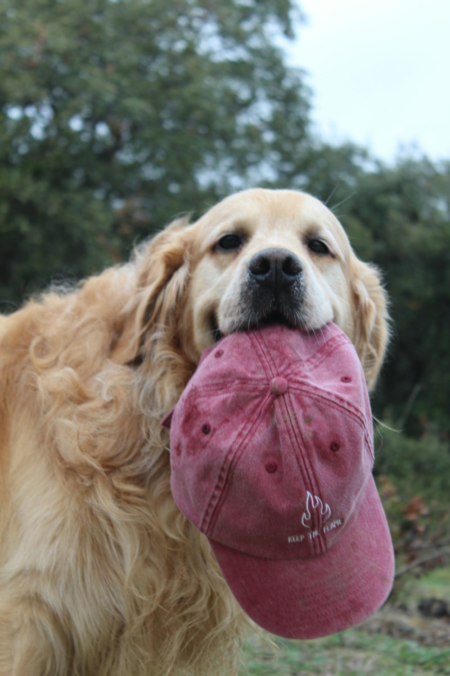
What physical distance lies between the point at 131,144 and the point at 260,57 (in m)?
5.13

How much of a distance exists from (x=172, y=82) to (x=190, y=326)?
14570 millimetres

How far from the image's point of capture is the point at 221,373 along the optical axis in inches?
90.0

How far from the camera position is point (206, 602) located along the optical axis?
2.67 meters

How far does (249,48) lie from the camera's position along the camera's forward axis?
1827 centimetres

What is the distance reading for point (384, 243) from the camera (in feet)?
68.0

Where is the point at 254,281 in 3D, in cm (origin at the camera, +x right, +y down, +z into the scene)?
(11, -20, 253)

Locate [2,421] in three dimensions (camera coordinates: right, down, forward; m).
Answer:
(-0.88, 0.33, 2.77)

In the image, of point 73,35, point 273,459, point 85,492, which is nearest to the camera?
point 273,459

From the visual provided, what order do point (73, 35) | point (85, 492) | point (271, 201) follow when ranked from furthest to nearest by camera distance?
point (73, 35) > point (271, 201) > point (85, 492)

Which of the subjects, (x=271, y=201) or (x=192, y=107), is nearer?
(x=271, y=201)

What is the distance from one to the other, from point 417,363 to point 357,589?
18.7 m

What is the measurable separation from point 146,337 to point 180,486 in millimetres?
781

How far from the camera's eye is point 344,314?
9.60ft

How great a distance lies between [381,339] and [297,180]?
16834 mm

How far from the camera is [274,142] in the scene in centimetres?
1892

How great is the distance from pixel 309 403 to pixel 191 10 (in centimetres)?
1689

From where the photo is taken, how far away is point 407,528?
17.2 feet

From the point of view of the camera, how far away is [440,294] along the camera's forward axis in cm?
1998

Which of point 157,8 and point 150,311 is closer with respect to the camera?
point 150,311

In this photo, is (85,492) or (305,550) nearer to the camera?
(305,550)

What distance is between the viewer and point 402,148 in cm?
2238

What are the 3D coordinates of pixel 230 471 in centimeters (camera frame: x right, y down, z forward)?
(2, 40, 208)
